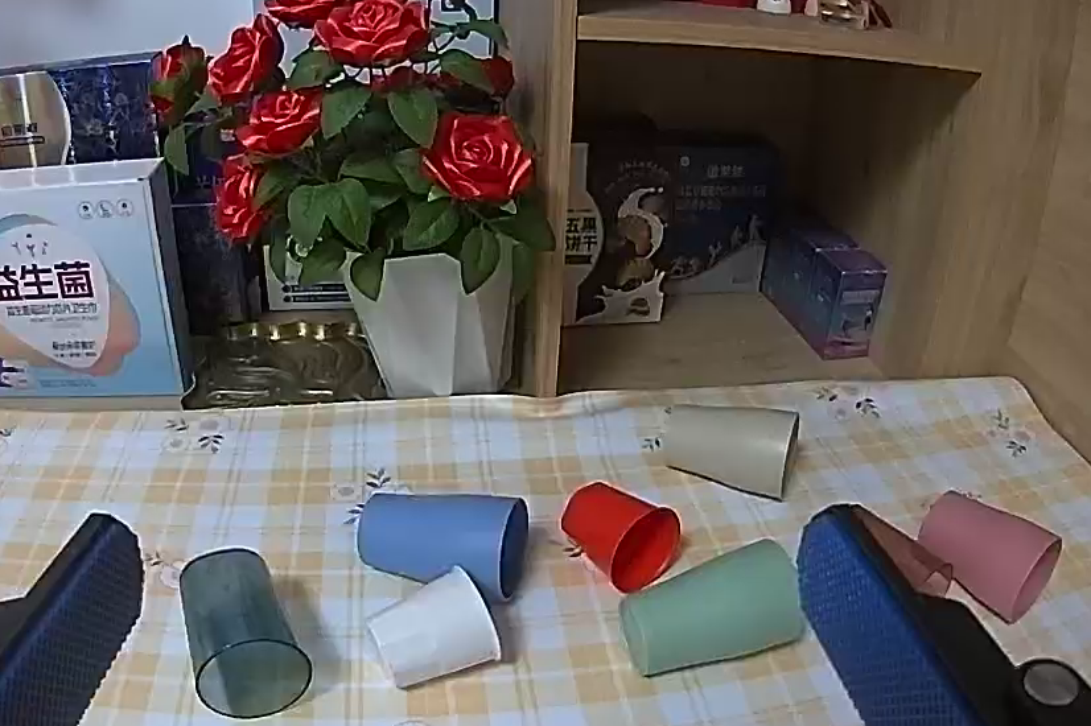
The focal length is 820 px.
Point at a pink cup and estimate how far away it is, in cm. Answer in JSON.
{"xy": [1001, 557], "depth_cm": 46.7}
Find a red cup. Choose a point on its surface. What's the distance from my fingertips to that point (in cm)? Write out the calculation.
Where the fingertips would meet: pixel (463, 493), depth ≈ 13.1 cm
Red cup: pixel (620, 533), depth ≈ 51.8 cm
Ahead = object depth - fingertip depth = 51.8 - 13.1 = 38.7 cm
Right of the fingertips ≈ 10.3 cm
Down from the fingertips ≈ 13.3 cm
Straight-line distance = √(ahead² + right² + down²) = √(38.7² + 10.3² + 13.3²) = 42.2 cm
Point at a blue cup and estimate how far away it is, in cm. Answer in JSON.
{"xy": [407, 533], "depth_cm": 52.2}
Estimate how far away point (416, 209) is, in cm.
61.4
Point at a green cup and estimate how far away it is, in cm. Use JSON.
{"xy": [737, 605], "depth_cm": 44.9}
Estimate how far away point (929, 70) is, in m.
0.733
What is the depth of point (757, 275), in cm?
103.7
